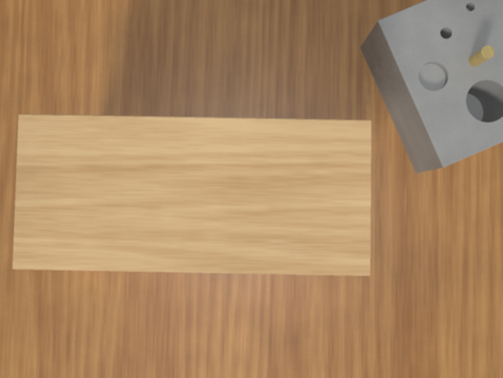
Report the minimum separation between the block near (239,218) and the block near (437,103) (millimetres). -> around 48 mm
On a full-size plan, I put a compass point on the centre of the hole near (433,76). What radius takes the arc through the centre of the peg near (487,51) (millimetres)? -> around 27 mm
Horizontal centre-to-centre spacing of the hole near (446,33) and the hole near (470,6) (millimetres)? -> around 22 mm
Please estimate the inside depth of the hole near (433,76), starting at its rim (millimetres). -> around 4 mm
